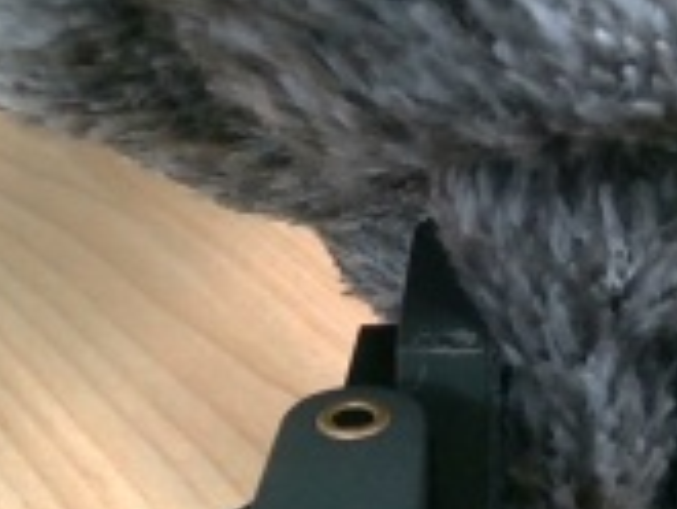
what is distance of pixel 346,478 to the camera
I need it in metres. About 0.066 metres.
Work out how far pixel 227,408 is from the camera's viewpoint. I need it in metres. It's 0.204 metres away.
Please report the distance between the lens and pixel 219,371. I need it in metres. Depth: 0.209 metres.
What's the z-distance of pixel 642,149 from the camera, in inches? About 2.9 inches.
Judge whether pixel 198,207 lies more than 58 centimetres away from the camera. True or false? false
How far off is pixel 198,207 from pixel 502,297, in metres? Somewhere around 0.165 metres.
